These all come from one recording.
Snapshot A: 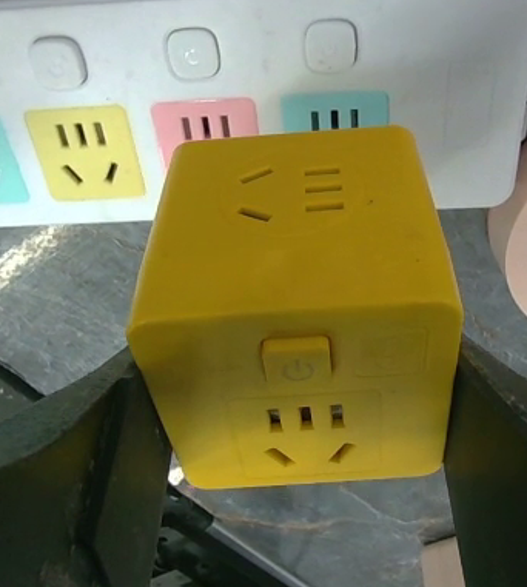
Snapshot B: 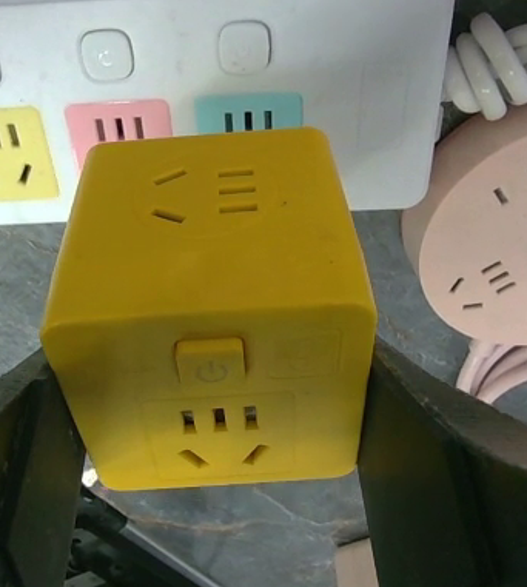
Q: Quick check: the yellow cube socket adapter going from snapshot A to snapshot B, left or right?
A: left
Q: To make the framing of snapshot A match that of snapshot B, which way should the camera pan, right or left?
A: right
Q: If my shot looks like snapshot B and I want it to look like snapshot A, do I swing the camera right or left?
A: left
